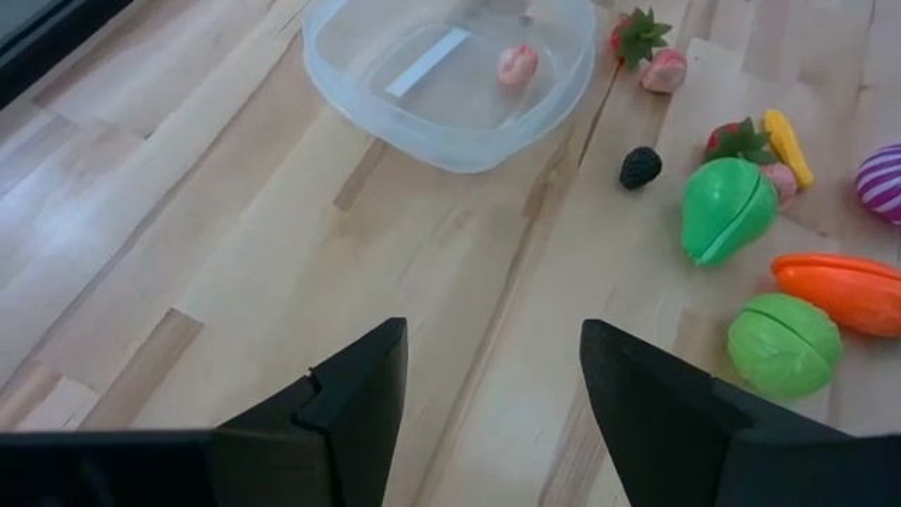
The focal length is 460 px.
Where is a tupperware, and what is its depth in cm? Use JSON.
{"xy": [401, 55], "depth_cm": 33.0}
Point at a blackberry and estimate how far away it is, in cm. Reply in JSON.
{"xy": [642, 164], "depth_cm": 28.4}
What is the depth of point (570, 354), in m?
0.249
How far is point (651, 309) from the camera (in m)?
0.262
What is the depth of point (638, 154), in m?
0.287
